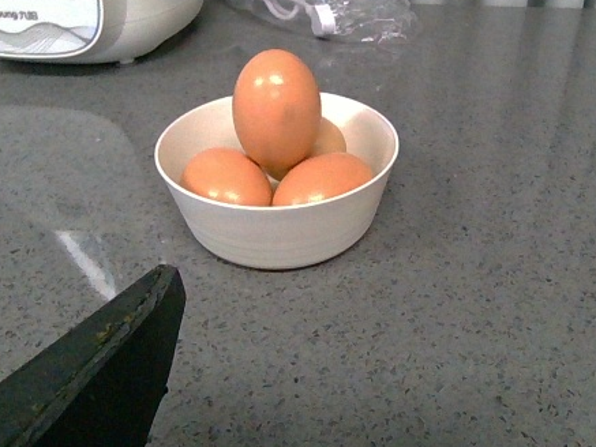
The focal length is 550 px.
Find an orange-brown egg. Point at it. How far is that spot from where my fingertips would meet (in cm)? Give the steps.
Where the fingertips would meet: at (393, 282), depth ~ 10.0 cm
Orange-brown egg: at (220, 173), depth ~ 25.2 cm
Ahead = object depth - fingertip depth = 25.2 - 10.0 = 15.2 cm
Right of the fingertips ~ -6.8 cm
Down from the fingertips ~ -1.6 cm
Total distance = sqrt(ahead**2 + right**2 + down**2) = sqrt(15.2**2 + (-6.8)**2 + (-1.6)**2) = 16.7 cm
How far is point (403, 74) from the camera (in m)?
0.475
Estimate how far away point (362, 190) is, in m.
0.235
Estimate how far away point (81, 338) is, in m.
0.076
